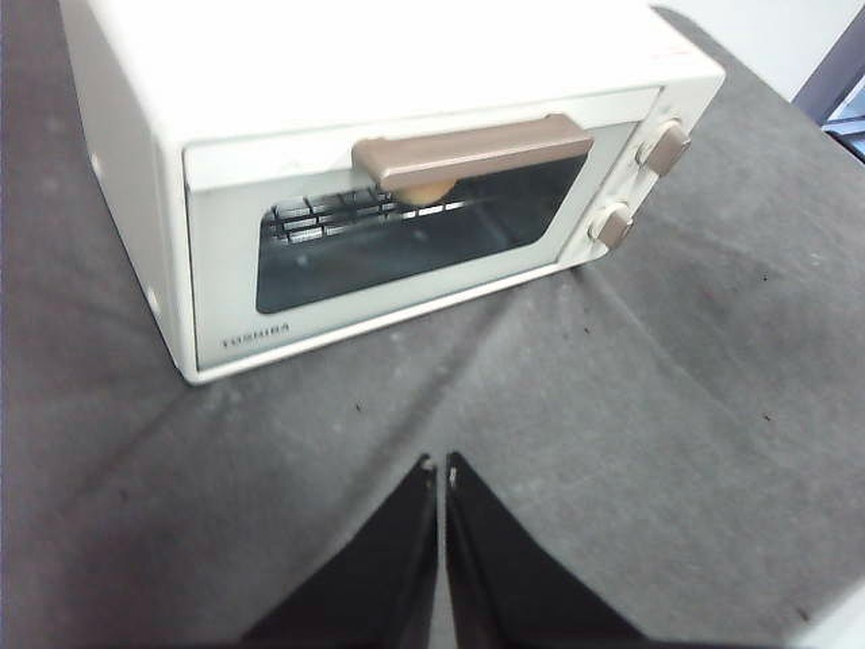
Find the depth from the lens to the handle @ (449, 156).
It's about 29.0 centimeters away.
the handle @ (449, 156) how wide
2.4 centimeters or so.
